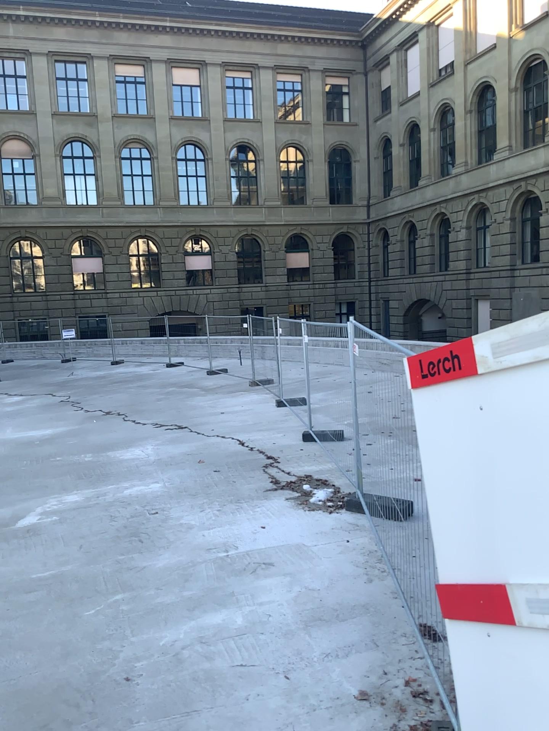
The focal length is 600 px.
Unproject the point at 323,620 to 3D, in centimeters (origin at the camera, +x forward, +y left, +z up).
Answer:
(427, -35, -185)

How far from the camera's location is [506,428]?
2211mm

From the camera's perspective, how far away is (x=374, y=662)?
3799 millimetres

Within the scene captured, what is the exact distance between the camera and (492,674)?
2.36 metres

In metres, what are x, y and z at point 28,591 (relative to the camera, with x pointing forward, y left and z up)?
(4.73, 1.91, -1.83)

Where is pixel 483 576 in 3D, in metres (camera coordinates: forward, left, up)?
(2.37, -0.82, -0.86)

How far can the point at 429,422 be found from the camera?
8.79 feet

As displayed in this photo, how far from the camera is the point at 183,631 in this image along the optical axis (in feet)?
13.7

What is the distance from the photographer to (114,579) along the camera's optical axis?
4.88 metres

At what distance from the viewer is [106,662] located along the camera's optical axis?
3.88 meters

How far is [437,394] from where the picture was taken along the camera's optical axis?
259 centimetres

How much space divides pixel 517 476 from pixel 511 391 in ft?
1.01

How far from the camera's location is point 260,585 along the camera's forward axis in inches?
187

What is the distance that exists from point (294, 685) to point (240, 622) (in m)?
0.74
